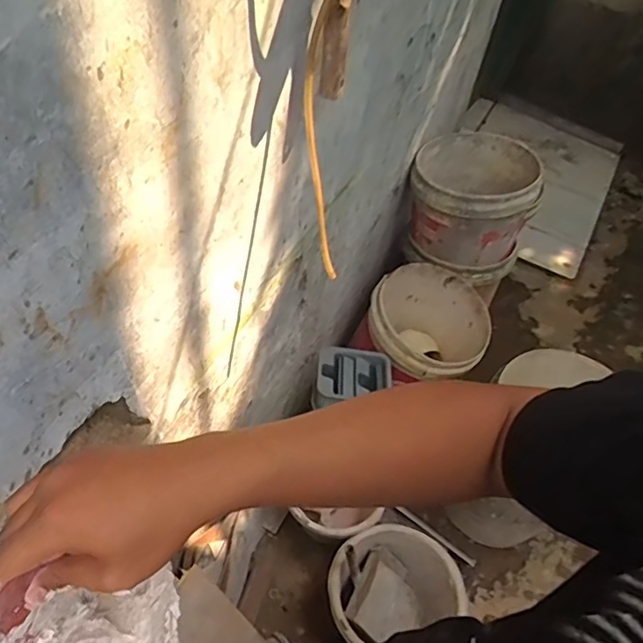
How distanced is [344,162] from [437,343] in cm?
81.6

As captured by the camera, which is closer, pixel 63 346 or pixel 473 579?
pixel 63 346

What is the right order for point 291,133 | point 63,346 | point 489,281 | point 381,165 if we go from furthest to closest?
1. point 489,281
2. point 381,165
3. point 291,133
4. point 63,346

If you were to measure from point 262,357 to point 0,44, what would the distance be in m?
0.82

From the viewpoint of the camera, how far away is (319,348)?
4.995ft

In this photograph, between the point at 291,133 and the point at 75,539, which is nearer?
the point at 75,539

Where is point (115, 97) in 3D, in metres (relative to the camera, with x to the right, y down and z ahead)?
(-0.160, -0.172, 0.440)

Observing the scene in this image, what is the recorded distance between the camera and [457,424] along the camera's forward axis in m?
0.38

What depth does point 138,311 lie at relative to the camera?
2.000 ft

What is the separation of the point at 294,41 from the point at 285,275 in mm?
419

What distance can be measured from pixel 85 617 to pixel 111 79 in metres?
0.39

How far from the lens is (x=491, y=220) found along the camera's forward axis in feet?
5.15

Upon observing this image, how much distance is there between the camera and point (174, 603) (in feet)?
1.27

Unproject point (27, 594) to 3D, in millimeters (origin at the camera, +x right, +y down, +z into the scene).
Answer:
(-171, 159, 308)

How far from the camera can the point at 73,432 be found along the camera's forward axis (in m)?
0.59

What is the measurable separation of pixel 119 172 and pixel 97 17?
123mm

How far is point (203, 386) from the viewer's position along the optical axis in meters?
0.88

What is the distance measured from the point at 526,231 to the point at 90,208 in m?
2.38

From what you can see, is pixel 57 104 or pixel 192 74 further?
pixel 192 74

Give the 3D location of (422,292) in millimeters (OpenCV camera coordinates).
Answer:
(287, -79, 1703)

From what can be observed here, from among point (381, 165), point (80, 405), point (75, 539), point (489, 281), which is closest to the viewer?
point (75, 539)

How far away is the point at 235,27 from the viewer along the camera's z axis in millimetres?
562

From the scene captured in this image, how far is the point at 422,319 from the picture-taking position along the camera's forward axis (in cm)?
174.7
